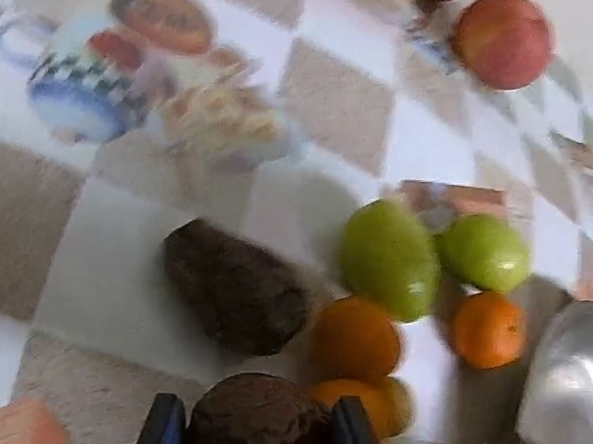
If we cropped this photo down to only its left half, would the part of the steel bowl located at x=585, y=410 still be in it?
No.

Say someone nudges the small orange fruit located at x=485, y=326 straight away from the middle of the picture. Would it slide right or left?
Right.

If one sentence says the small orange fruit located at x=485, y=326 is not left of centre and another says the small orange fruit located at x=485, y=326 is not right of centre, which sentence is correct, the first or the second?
The first.

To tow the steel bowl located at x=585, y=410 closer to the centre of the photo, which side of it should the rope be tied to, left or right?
Left.

